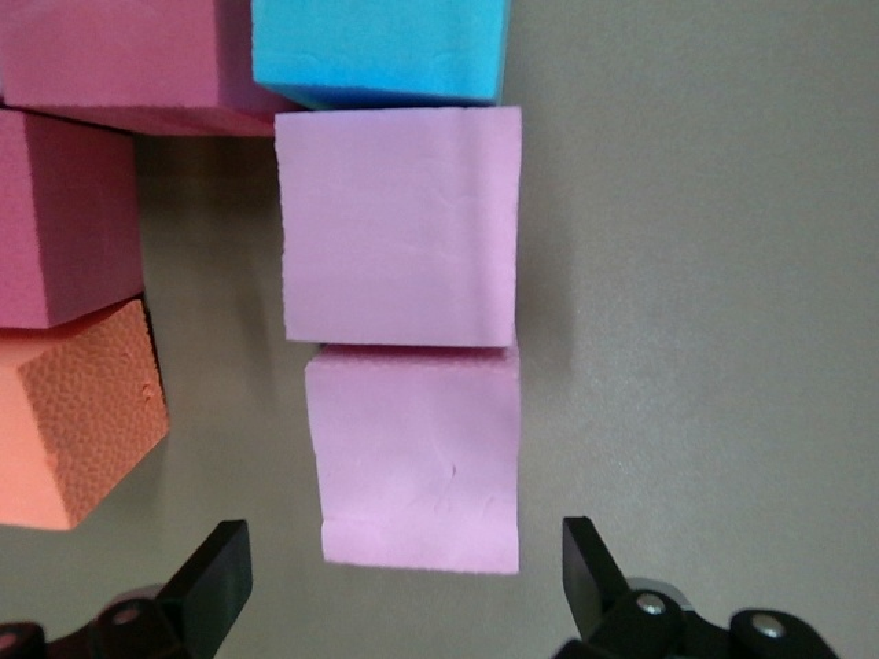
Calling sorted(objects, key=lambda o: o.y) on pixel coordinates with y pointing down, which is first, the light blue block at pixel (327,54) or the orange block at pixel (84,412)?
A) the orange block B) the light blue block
B) the light blue block
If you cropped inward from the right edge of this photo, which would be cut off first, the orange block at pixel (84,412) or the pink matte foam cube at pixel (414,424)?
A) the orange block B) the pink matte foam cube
B) the pink matte foam cube
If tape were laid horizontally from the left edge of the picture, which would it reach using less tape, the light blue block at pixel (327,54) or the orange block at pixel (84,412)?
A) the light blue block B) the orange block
B) the orange block
